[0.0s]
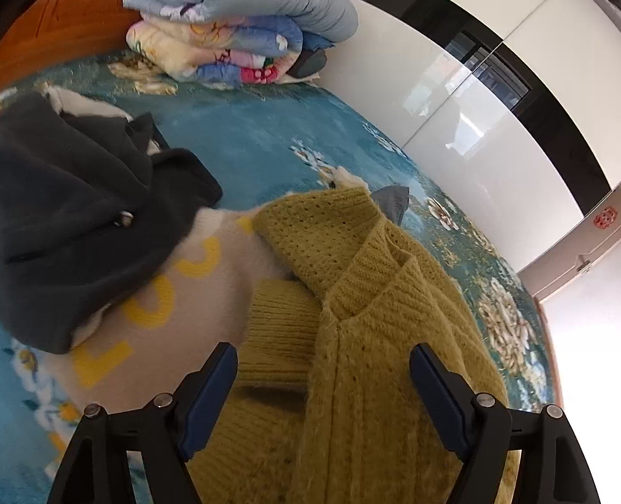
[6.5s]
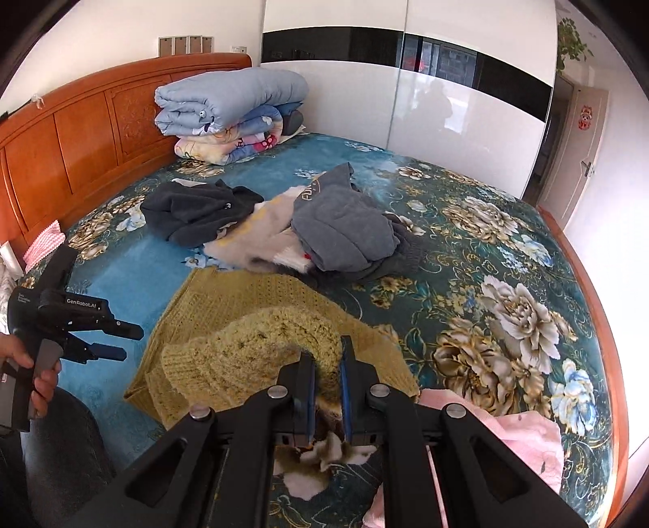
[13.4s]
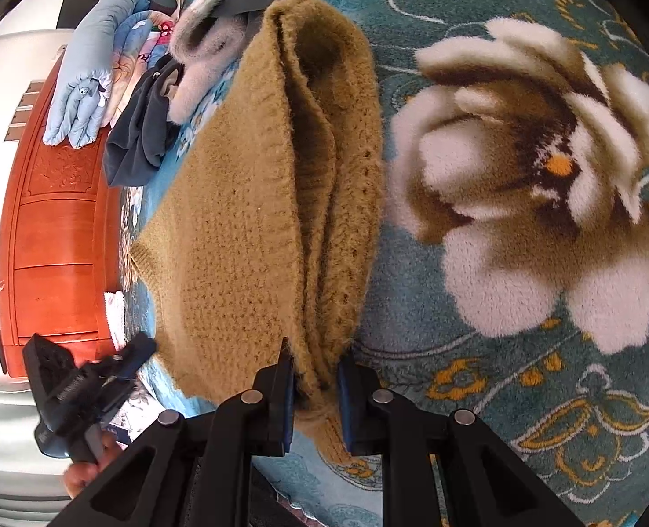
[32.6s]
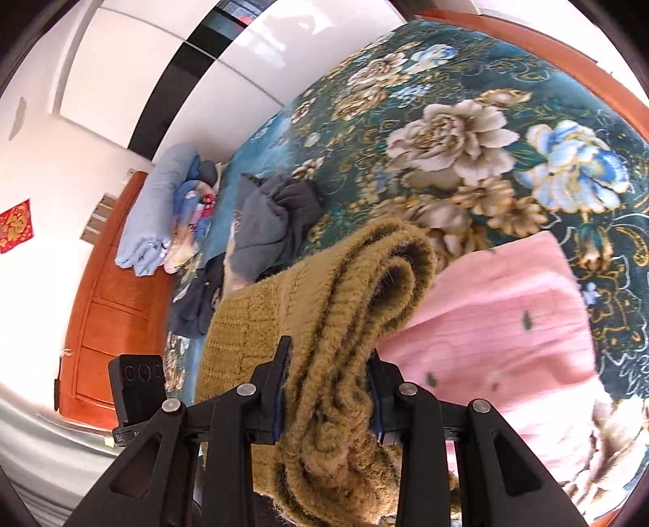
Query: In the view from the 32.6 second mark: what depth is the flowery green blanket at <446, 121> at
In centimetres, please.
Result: Its depth is about 38.4cm.
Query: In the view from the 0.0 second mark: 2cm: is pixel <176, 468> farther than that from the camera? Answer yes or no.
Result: yes
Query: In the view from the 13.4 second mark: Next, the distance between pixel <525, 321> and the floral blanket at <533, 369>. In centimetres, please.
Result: That's roughly 2.0cm.
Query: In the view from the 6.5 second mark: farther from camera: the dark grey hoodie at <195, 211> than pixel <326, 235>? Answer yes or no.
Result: yes
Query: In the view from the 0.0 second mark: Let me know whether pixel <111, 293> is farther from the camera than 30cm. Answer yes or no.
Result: no
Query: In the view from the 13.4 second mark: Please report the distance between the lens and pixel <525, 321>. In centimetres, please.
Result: I'd say 8.1cm.
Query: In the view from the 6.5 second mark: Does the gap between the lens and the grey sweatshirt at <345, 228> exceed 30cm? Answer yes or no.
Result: yes
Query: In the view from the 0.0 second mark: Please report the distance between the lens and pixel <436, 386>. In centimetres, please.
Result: Approximately 8.0cm.
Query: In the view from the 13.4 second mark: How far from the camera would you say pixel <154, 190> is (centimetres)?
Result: Looks like 45.0cm.
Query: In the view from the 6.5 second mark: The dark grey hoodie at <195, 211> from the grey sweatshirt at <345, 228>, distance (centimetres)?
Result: Straight line: 34.5cm.
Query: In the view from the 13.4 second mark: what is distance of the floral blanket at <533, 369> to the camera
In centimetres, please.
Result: 7.6cm from the camera.
